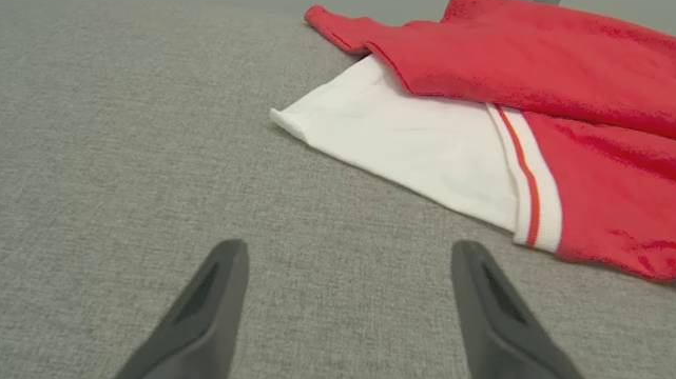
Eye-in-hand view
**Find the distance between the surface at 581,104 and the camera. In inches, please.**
Roughly 10.6in

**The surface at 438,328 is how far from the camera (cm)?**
Roughly 17.0cm

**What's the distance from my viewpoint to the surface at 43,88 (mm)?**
Roughly 260mm

